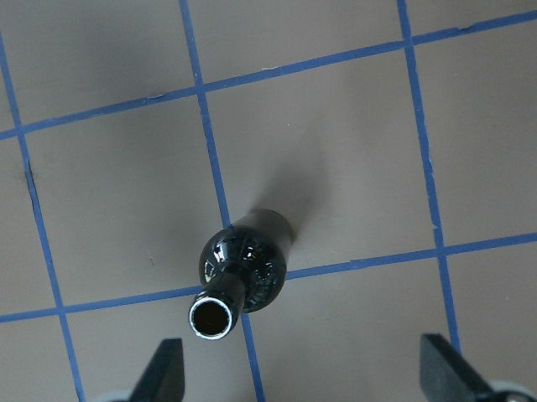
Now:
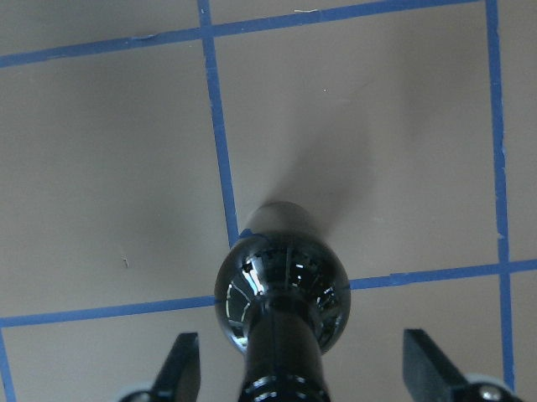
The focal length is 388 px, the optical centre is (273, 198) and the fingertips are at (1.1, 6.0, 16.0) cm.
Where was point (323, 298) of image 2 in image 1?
[263, 268]
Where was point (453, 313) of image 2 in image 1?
[403, 289]
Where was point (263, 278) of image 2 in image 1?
[226, 255]
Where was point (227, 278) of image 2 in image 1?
[206, 257]
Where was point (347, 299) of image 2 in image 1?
[281, 270]
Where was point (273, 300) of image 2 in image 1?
[228, 266]
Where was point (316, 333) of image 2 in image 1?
[250, 286]
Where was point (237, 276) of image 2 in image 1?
[210, 255]
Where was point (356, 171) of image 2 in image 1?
[317, 183]
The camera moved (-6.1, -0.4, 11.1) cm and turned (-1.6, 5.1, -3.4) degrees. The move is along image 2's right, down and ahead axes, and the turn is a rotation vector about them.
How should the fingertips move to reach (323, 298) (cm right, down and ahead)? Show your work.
Same point in image 1: (263, 268)
Lens distortion: small
With the camera's turn undone = (263, 268) rotated by (1.6, -5.1, 3.4) degrees = (225, 256)
Shift in x = 225 - 323 = -98 px
Pixels from centre = 225 - 273 = -48 px
Depth = (focal length * move right - pixels from centre * move ahead) / shift = (388 * (-6.1) - (-48) * 11.1) / (-98) = (-2366.8 - (-532.8)) / (-98) = -1834 / (-98) = 18.7 cm
Right of the camera = (x - centre x) * depth / focal length = (323 - 273) * 18.7 / 388 = 2.4 cm
Down from the camera = (y - centre y) * depth / focal length = (298 - 198) * 18.7 / 388 = 4.8 cm
From the fingertips = (right, down, depth) - fingertips = (2.4, 4.8, 18.7) - (1.1, 6.0, 16.0) = (1.3, -1.2, 2.7) cm
Is that point where the fingertips would close? no
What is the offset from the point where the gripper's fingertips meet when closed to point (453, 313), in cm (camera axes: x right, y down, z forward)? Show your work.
Same point in image 1: (403, 289)
Lens distortion: small
With the camera's turn undone = (403, 289) rotated by (1.6, -5.1, 3.4) degrees = (360, 282)
Shift in x = 360 - 453 = -93 px
Pixels from centre = 360 - 273 = 87 px
Depth = (focal length * move right - pixels from centre * move ahead) / shift = (388 * (-6.1) - 87 * 11.1) / (-93) = (-2366.8 - 965.7) / (-93) = -3332.5 / (-93) = 35.8 cm
Right of the camera = (x - centre x) * depth / focal length = (453 - 273) * 35.8 / 388 = 16.6 cm
Down from the camera = (y - centre y) * depth / focal length = (313 - 198) * 35.8 / 388 = 10.6 cm
From the fingertips = (right, down, depth) - fingertips = (16.6, 10.6, 35.8) - (1.1, 6.0, 16.0) = (15.5, 4.6, 19.8) cm
Is that point where the fingertips would close? no
